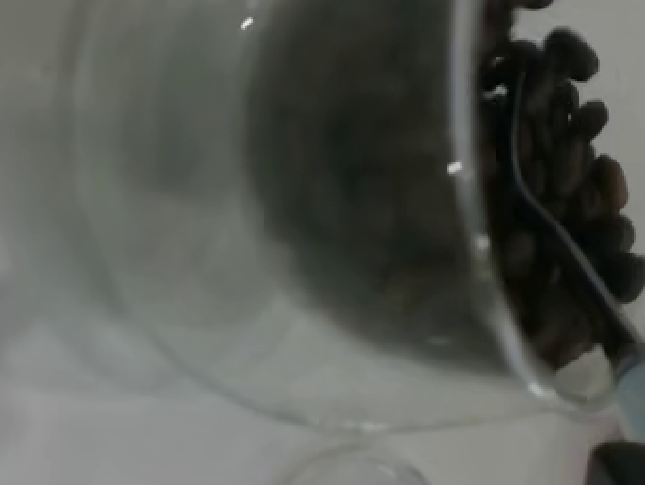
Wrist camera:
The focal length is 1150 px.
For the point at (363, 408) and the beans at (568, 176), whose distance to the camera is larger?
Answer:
The point at (363, 408), by depth.
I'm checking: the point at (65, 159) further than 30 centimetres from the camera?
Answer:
no
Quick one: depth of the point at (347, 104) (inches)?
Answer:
About 6.2 inches.
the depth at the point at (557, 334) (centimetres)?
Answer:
Its depth is about 16.8 centimetres.
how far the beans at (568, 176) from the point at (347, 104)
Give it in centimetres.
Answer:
approx 3.5 centimetres
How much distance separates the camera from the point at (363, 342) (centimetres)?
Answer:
18.1 centimetres, roughly.
